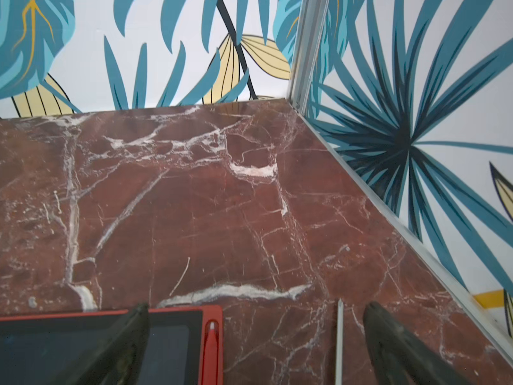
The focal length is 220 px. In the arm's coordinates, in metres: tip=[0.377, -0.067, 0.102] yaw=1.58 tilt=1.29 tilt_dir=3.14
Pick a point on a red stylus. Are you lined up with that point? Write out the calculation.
Red stylus: pixel (210, 352)
Going straight down, the gripper lands at: (248, 362)
Gap right in the image ~ -0.028 m
Gap up in the image ~ 0.004 m
Image right, in the arm's axes = (cos(yaw), sin(yaw)) = (cos(1.58), sin(1.58)) = (-0.009, 1.000)
Image up, in the arm's axes = (-sin(yaw), cos(yaw)) = (-1.000, -0.009)
Move = gap right * image right + gap up * image up = -0.028 * (-0.009, 1.000) + 0.004 * (-1.000, -0.009) = (-0.004, -0.028) m
Target = tip + move = (0.377, -0.067) + (-0.004, -0.028) = (0.373, -0.095) m
Distance to move = sqrt((-0.004)**2 + (-0.028)**2) = 0.028 m
Lined up (within 0.02 m)? 0.028 >= 0.02, so no
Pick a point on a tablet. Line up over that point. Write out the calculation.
Tablet: pixel (20, 349)
Going straight down, the gripper lands at: (248, 362)
Gap right in the image ~ -0.156 m
Gap up in the image ~ 0.001 m
Image right, in the arm's axes = (cos(yaw), sin(yaw)) = (cos(1.58), sin(1.58)) = (-0.009, 1.000)
Image up, in the arm's axes = (-sin(yaw), cos(yaw)) = (-1.000, -0.009)
Move = gap right * image right + gap up * image up = -0.156 * (-0.009, 1.000) + 0.001 * (-1.000, -0.009) = (0.000, -0.156) m
Target = tip + move = (0.377, -0.067) + (0.000, -0.156) = (0.377, -0.223) m
Distance to move = sqrt(0.000**2 + (-0.156)**2) = 0.156 m
Lined up before the move (within 0.02 m)? 0.156 >= 0.02, so no
